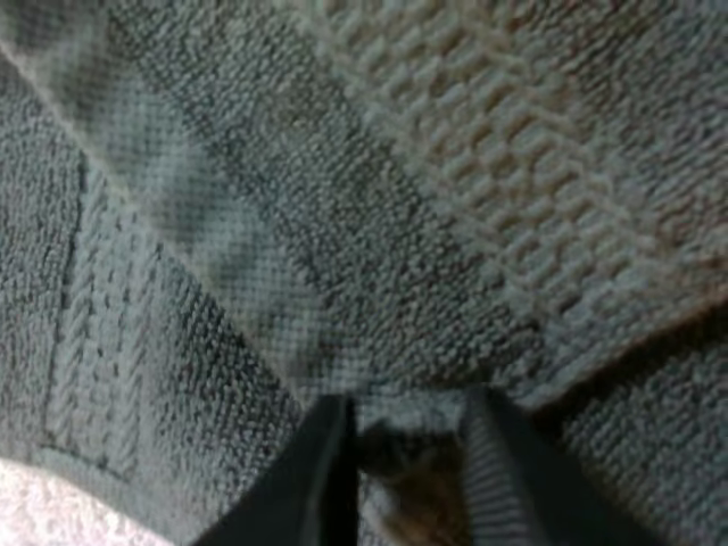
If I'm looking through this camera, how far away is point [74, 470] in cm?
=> 17.2 centimeters
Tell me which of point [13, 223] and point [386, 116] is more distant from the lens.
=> point [13, 223]
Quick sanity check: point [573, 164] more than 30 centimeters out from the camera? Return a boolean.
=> false
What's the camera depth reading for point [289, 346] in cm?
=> 13.0 centimeters
